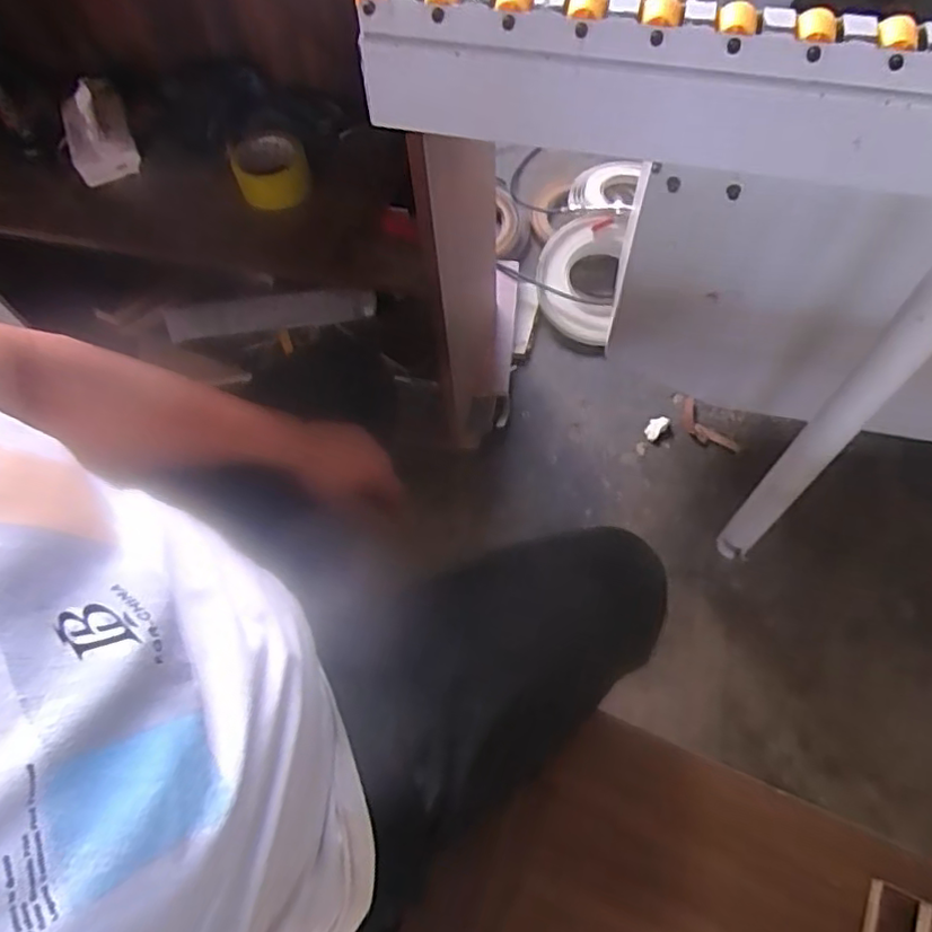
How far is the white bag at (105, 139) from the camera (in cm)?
98.6
